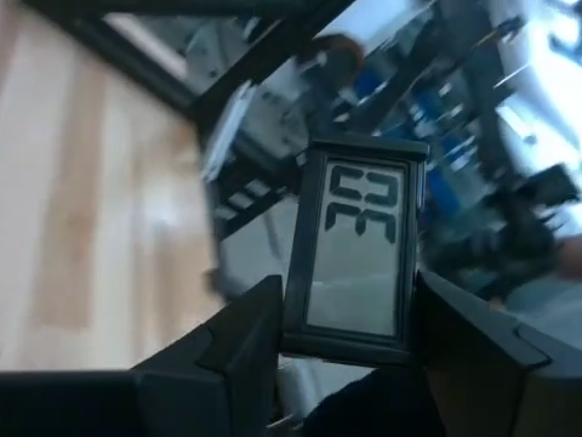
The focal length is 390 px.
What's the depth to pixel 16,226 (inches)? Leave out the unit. 11.7
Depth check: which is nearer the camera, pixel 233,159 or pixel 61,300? pixel 61,300
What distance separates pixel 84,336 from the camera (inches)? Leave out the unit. 11.4
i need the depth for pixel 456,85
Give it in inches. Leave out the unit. 183.6
